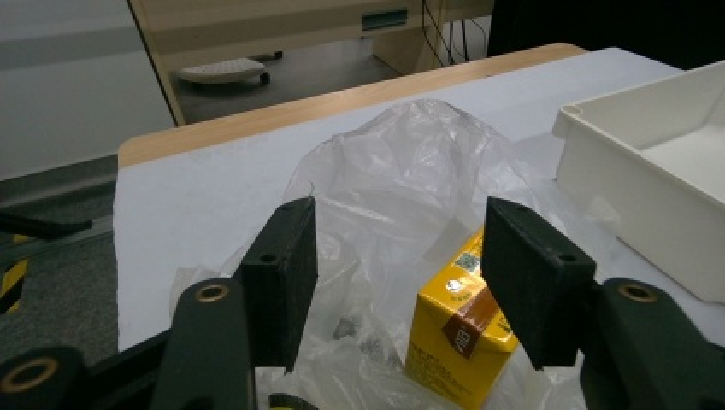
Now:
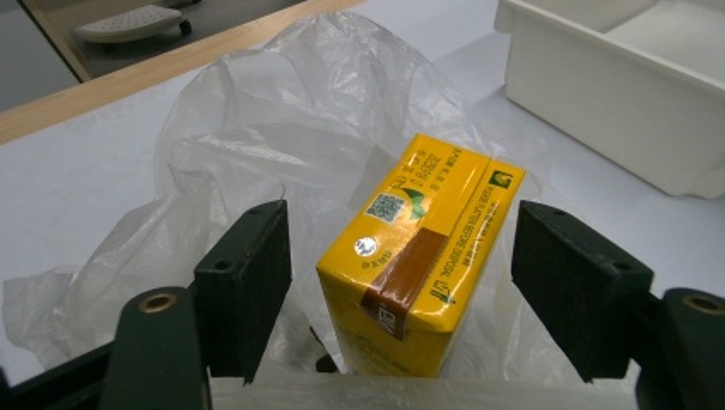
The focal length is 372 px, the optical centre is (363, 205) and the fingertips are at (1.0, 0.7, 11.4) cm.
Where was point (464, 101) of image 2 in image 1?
[529, 174]
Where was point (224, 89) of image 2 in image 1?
[335, 160]
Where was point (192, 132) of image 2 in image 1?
[309, 190]
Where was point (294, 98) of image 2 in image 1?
[390, 171]
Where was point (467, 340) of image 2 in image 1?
[505, 391]
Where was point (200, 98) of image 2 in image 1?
[317, 164]
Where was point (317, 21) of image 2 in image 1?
[409, 108]
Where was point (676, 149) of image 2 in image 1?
[703, 259]
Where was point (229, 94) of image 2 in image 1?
[340, 164]
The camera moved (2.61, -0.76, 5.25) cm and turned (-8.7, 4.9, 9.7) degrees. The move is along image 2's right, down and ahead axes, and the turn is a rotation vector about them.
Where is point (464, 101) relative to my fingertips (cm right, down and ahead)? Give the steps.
Match in image 1: (529, 174)
Lens distortion: too large to triangulate
Depth ≈ 30.4 cm
Right of the camera = (x - centre x) · depth / focal length = (464 - 363) · 30.4 / 372 = 8.3 cm
Down from the camera = (y - centre y) · depth / focal length = (101 - 205) · 30.4 / 372 = -8.5 cm
From the fingertips = (right, down, depth) - fingertips = (8.3, -8.5, 30.4) - (1.0, 0.7, 11.4) = (7.3, -9.2, 19.0) cm
Between the fingers? no
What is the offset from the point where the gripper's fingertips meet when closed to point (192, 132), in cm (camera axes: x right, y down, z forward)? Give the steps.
Match in image 1: (309, 190)
Lens distortion: small
With the camera's turn undone = (309, 190) rotated by (8.7, -4.9, -9.7) degrees = (268, 145)
Shift in x = 268 - 192 = 76 px
Pixels from centre = 268 - 363 = -95 px
Depth = (focal length · move right - pixels from centre · move ahead) / shift = (372 · 2.61 - (-95) · 5.25) / 76 = (970.92 - (-498.75)) / 76 = 1469.67 / 76 = 19.3 cm
Right of the camera = (x - centre x) · depth / focal length = (192 - 363) · 19.3 / 372 = -8.9 cm
Down from the camera = (y - centre y) · depth / focal length = (132 - 205) · 19.3 / 372 = -3.8 cm
From the fingertips = (right, down, depth) - fingertips = (-8.9, -3.8, 19.3) - (1.0, 0.7, 11.4) = (-9.9, -4.5, 7.9) cm
Between the fingers? no
